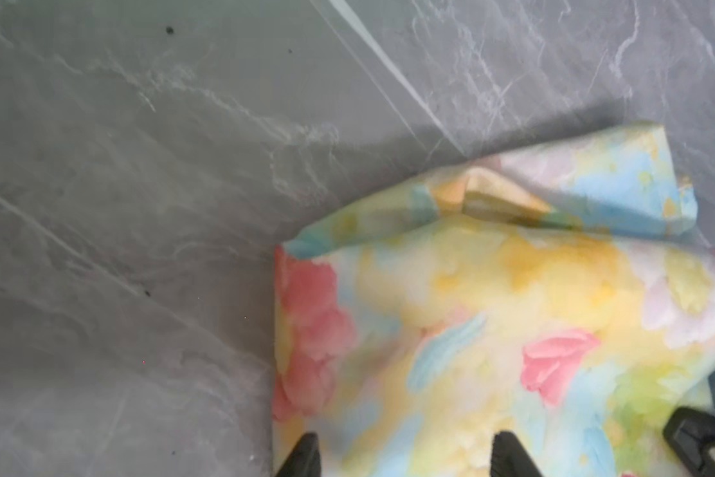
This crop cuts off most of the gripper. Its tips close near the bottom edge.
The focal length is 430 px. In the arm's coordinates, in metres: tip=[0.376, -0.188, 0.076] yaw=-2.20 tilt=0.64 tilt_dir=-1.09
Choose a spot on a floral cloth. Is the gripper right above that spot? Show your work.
Floral cloth: at (478, 308)
Spot straight below the gripper: (374, 416)
Offset right in the image ≈ 0.029 m
Offset up in the image ≈ 0.028 m
Image right, in the arm's axes = (cos(yaw), sin(yaw)) = (cos(-2.20), sin(-2.20)) = (-0.589, -0.808)
Image up, in the arm's axes = (-sin(yaw), cos(yaw)) = (0.808, -0.589)
Move = offset right × image right + offset up × image up = 0.029 × (-0.589, -0.808) + 0.028 × (0.808, -0.589) = (0.006, -0.040) m
Target = tip + move = (0.376, -0.188) + (0.006, -0.040) = (0.382, -0.228) m
Length of the move = √(0.006² + (-0.040)²) = 0.040 m
Lined up (within 0.02 m)? 0.040 ≥ 0.02, so no
